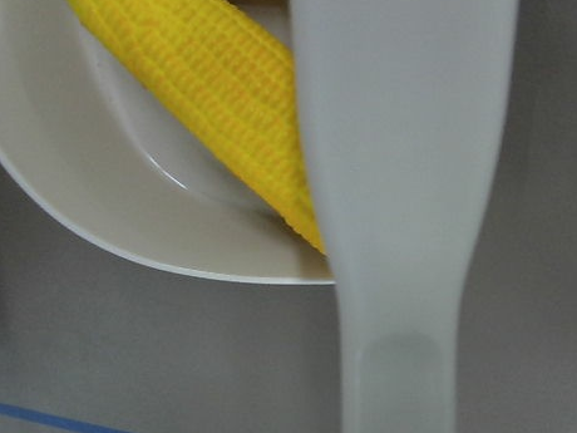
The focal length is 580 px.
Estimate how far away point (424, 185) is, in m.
0.120
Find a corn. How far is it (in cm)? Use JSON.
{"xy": [218, 70], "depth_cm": 20.8}
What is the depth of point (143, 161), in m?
0.265
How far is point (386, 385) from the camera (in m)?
0.118
